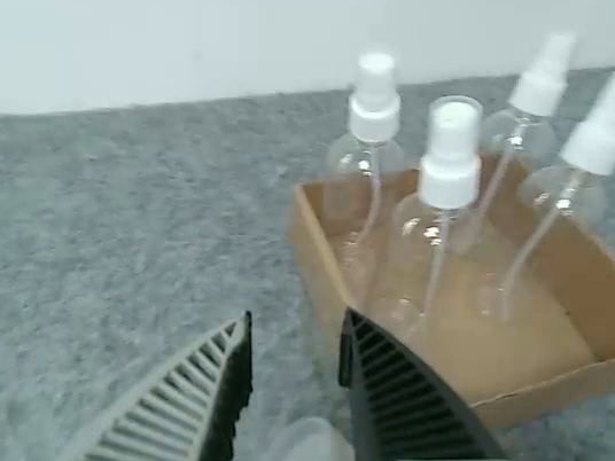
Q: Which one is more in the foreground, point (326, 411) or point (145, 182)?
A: Point (326, 411)
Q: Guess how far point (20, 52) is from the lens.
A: Approx. 0.475 metres
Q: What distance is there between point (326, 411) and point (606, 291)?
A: Approx. 0.193 metres
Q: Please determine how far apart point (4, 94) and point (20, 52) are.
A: Approx. 0.049 metres
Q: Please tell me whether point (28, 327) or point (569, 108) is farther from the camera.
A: Point (569, 108)
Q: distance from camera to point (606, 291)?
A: Approx. 0.328 metres
